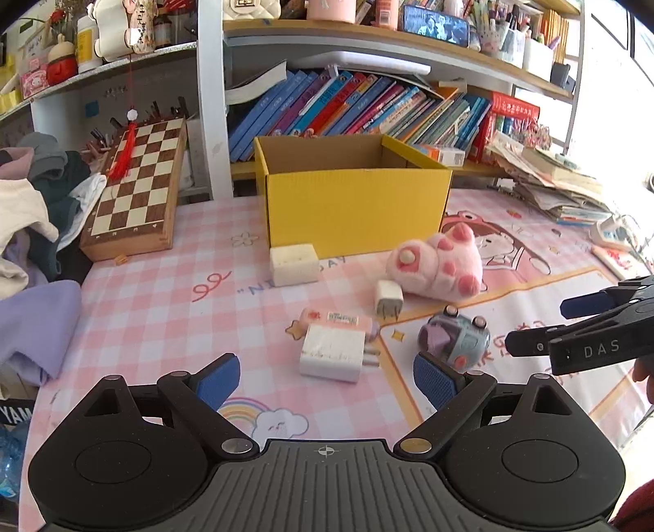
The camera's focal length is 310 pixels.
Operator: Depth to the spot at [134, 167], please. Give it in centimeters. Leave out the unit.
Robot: 39.8
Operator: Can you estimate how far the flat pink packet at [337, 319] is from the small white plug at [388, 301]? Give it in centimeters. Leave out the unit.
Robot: 5.7
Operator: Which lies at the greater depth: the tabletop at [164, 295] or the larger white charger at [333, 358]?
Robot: tabletop
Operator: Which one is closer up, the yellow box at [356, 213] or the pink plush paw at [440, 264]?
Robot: pink plush paw
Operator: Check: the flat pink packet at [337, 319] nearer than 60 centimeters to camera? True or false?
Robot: True.
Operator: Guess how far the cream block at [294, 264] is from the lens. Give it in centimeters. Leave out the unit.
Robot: 33.1
